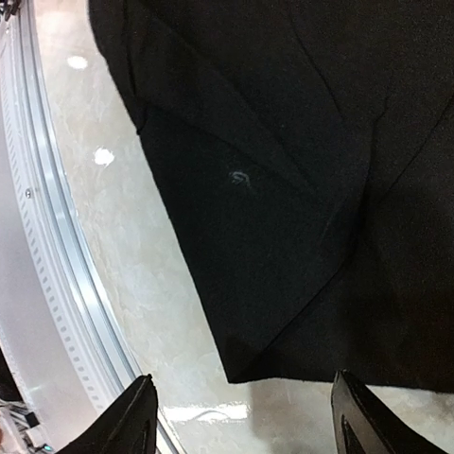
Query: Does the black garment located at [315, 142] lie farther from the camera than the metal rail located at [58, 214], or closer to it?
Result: Closer.
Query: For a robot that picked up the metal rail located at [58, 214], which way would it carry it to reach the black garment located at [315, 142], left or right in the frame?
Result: Right.
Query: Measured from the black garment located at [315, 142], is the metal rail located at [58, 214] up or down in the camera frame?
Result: Down.
